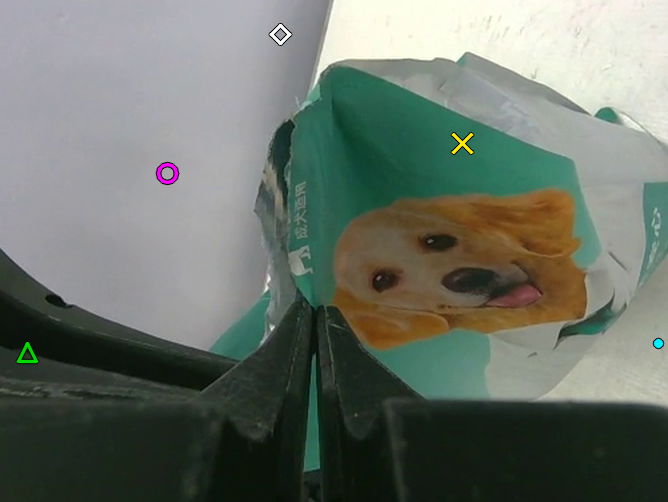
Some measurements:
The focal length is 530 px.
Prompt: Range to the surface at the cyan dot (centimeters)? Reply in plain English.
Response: Its depth is about 38 cm.

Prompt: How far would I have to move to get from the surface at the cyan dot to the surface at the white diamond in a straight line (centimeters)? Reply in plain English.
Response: That's roughly 53 cm.

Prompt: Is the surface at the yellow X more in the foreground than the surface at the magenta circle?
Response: yes

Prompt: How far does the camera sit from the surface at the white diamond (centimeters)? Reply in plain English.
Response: Its depth is about 65 cm.

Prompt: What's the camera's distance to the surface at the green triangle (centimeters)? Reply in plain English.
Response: It's 15 cm away.

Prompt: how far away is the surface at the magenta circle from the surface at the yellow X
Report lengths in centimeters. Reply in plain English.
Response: Looks like 51 cm.

